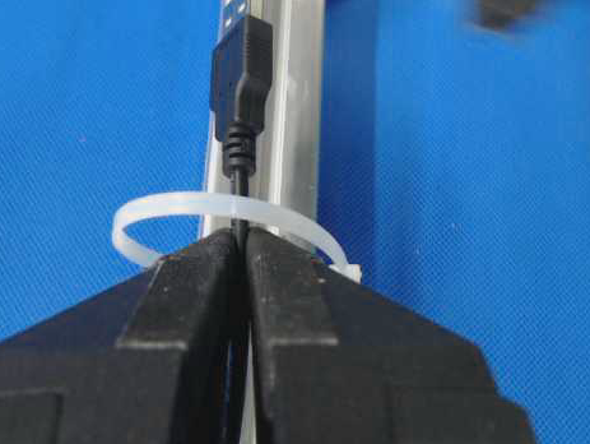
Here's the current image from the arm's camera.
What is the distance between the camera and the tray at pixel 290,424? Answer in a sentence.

I can't tell, because I don't see any tray.

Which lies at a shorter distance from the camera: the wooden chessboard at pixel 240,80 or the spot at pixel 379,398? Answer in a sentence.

I can't tell, because I don't see any wooden chessboard.

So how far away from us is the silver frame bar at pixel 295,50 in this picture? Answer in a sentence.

Its depth is about 23.7 cm.

